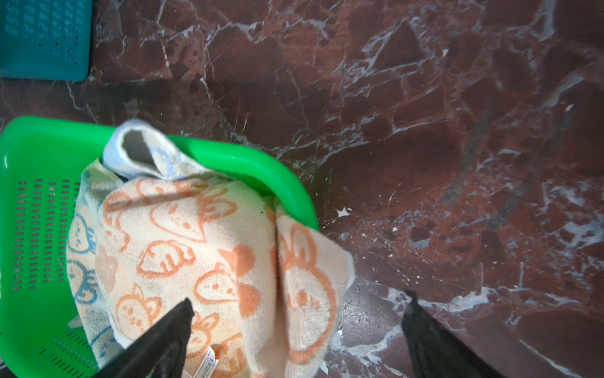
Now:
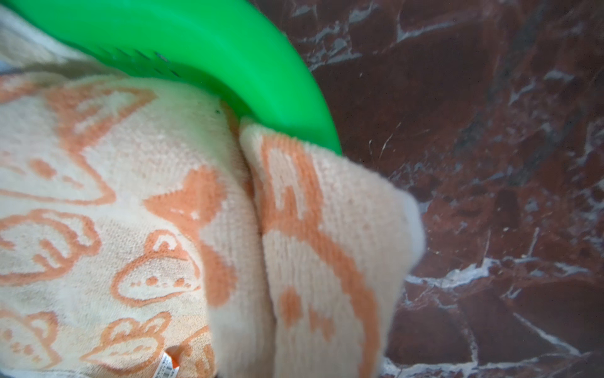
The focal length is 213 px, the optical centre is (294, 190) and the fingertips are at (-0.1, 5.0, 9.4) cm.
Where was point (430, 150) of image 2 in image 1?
[424, 201]
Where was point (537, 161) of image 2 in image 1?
[508, 209]
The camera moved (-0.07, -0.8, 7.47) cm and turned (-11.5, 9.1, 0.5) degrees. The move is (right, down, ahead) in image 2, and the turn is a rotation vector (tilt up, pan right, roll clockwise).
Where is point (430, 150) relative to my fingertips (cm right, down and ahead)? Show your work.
Match in image 1: (424, 201)
Lens distortion: small
Corrected for the turn = (424, 201) rotated by (11.5, -9.1, -0.5) degrees = (382, 158)
Disparity in x = 382 - 430 = -48 px
Pixels from centre = 382 - 294 = 88 px
Depth = (focal length * move right - pixels from centre * move ahead) / disparity = (213 * (-0.07) - 88 * 7.47) / (-48) = (-14.91 - 657.36) / (-48) = -672.27 / (-48) = 14.0 cm
Right of the camera ≈ 9.0 cm
Down from the camera ≈ -2.4 cm
Offset = (right, down, depth) - fingertips = (9.0, -2.4, 14.0) - (-0.1, 5.0, 9.4) = (9.1, -7.4, 4.6) cm
Between the fingers? no
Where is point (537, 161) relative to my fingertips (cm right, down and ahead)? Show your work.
Match in image 1: (508, 209)
Lens distortion: small
Corrected for the turn = (508, 209) rotated by (11.5, -9.1, -0.5) degrees = (449, 165)
Disparity in x = 449 - 537 = -88 px
Pixels from centre = 449 - 294 = 155 px
Depth = (focal length * move right - pixels from centre * move ahead) / disparity = (213 * (-0.07) - 155 * 7.47) / (-88) = (-14.91 - 1157.85) / (-88) = -1172.76 / (-88) = 13.3 cm
Right of the camera = (x - centre x) * depth / focal length = (537 - 294) * 13.3 / 213 = 15.2 cm
Down from the camera = (y - centre y) * depth / focal length = (161 - 190) * 13.3 / 213 = -1.8 cm
Offset = (right, down, depth) - fingertips = (15.2, -1.8, 13.3) - (-0.1, 5.0, 9.4) = (15.3, -6.8, 3.9) cm
Between the fingers? no
